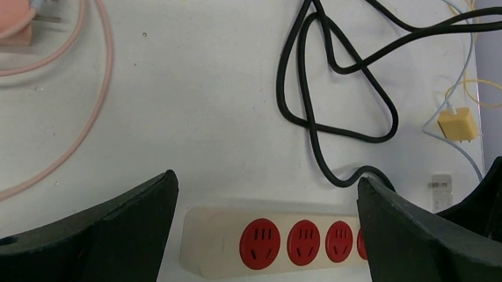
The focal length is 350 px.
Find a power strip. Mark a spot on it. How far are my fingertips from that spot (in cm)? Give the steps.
Where the fingertips would meet: at (266, 182), depth ≈ 14.9 cm
Power strip: at (227, 242), depth ≈ 23.7 cm
Forward = object depth − fingertip depth = 23.7 − 14.9 = 8.8 cm
Right of the fingertips ≈ -3.1 cm
Down from the fingertips ≈ 5.2 cm
Straight-line distance = √(forward² + right² + down²) = √(8.8² + (-3.1)² + 5.2²) = 10.7 cm
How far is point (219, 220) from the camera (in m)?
0.236
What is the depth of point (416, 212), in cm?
10.2
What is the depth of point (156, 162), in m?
0.237
